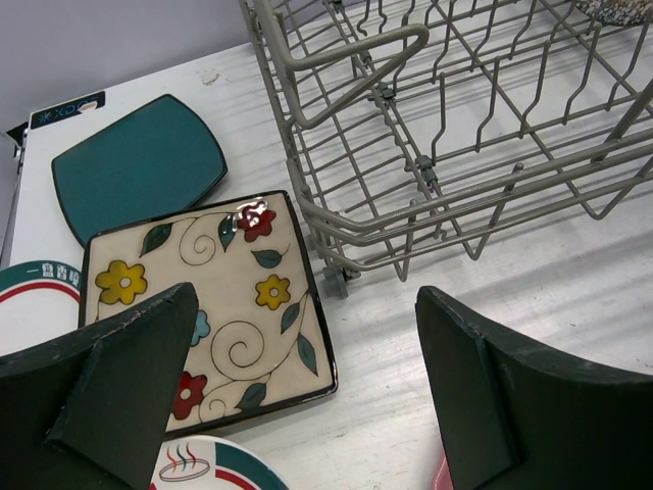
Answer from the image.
Input: Moving the dish rack at pixel (443, 125) which way, left or right, would make it more off-centre in the picture?
Output: right
Input: If the image were cropped to keep only x < width / 2, would the part of the dish rack at pixel (443, 125) be cut out?
Output: yes
